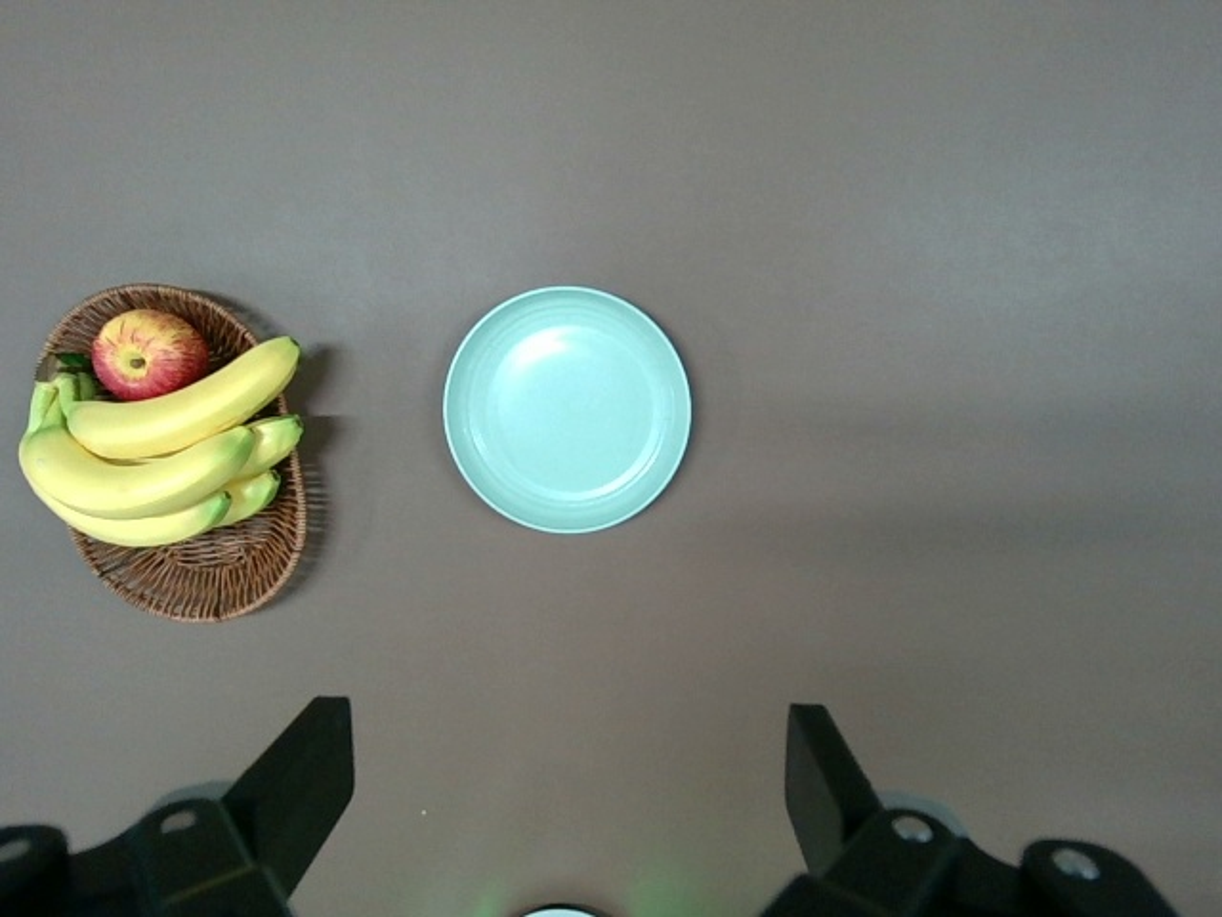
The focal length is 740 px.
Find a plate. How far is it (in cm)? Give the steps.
Location: (566, 411)
Endpoints: (443, 409), (690, 409)
Span in pixels = 690 - 443 = 247 px
Real span ~ 19.9 cm
Depth = focal length * real span / span in pixels = 740 * 19.9 / 247 = 59.6 cm
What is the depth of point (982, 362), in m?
0.606
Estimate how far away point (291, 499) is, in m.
0.613
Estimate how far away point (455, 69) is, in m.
0.571
